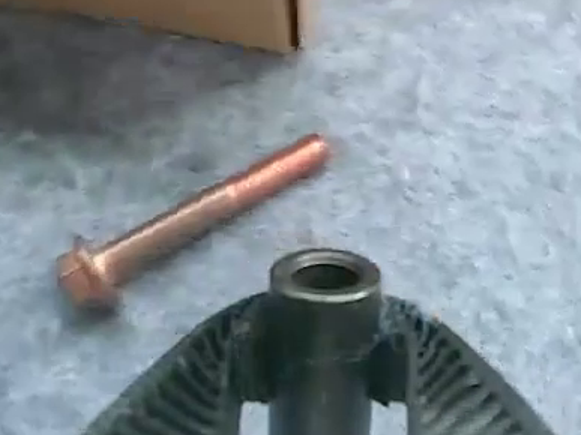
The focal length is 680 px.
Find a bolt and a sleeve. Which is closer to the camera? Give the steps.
Bolt: pixel (191, 224), depth ≈ 17.2 cm
Sleeve: pixel (320, 401), depth ≈ 11.2 cm
Compare the depths: 11.2 < 17.2
Closer to the camera: sleeve
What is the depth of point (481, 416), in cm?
9.3
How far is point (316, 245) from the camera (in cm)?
17.6
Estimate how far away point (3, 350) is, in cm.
16.6
